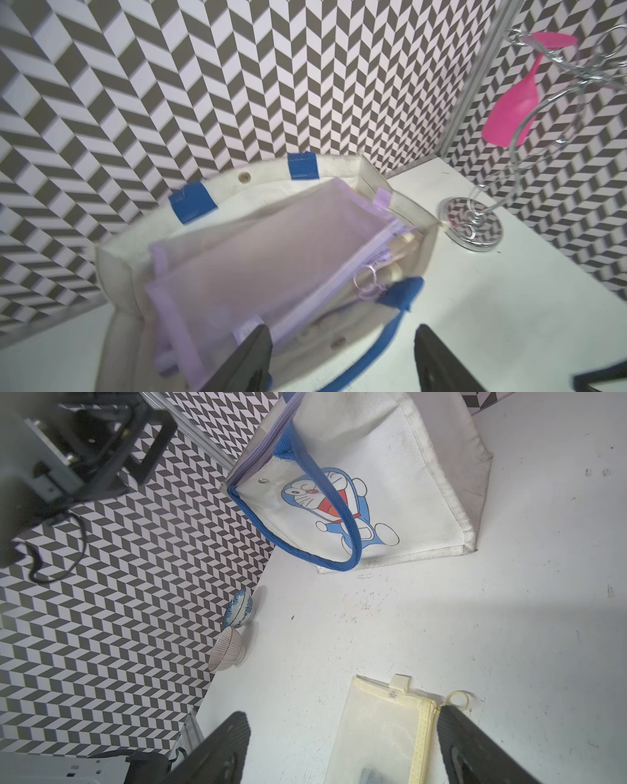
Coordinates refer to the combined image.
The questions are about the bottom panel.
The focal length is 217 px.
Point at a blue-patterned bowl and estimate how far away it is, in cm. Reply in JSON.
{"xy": [238, 609], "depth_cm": 58.6}
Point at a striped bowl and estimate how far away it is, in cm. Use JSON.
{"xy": [227, 650], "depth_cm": 50.5}
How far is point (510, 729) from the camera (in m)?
0.175
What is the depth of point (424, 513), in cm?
25.5
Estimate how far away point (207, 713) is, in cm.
55.7
